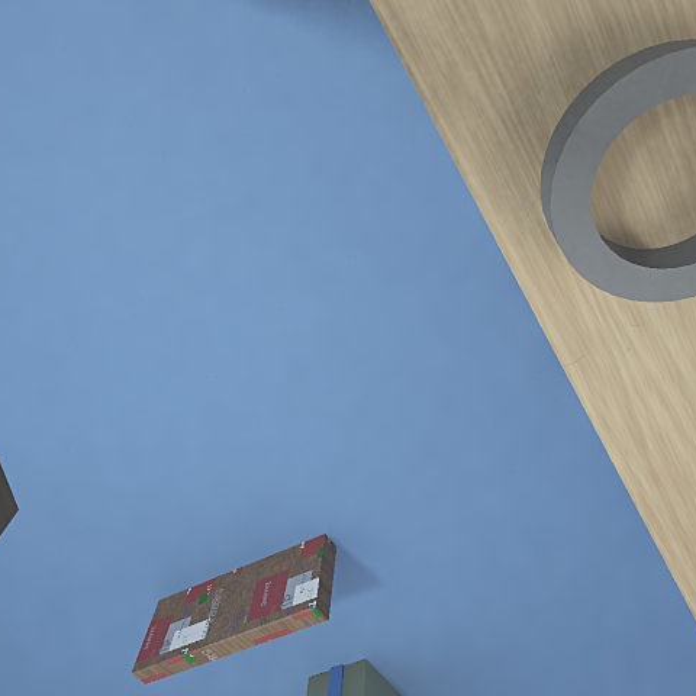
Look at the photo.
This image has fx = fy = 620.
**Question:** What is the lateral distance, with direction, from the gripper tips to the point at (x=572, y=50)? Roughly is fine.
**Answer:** Right by 7 centimeters

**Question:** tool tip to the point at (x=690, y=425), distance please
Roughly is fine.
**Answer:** About 34 centimeters

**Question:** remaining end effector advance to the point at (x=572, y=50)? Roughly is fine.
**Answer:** About 24 centimeters

